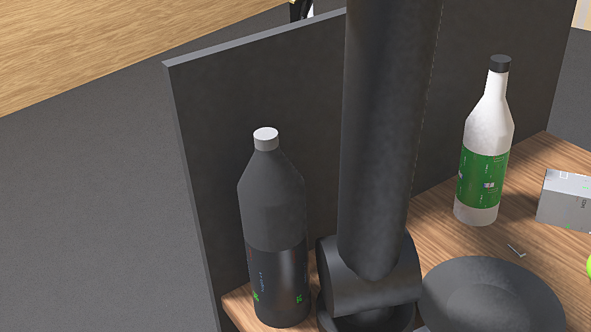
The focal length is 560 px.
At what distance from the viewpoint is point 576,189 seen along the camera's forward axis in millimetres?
931

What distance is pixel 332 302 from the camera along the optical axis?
0.72m

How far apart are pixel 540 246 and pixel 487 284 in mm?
140

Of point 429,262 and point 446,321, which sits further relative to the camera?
point 429,262

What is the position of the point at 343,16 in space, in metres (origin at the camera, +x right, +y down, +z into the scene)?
(0.065, -0.203, 0.757)

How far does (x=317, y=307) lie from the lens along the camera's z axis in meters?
0.81

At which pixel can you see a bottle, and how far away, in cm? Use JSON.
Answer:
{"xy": [485, 150], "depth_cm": 88.8}

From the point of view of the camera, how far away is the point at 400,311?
0.79 m

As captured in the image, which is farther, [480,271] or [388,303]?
[480,271]

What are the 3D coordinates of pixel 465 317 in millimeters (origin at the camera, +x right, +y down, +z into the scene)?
(248, 221, 813)

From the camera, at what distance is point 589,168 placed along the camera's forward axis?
3.594 ft

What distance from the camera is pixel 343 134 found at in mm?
585

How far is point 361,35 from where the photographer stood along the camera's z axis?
48.1cm

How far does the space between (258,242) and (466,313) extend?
1.092 ft

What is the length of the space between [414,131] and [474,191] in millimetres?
435

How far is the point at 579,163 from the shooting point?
111.3 cm

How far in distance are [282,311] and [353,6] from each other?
1.572 ft

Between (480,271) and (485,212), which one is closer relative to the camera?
(480,271)
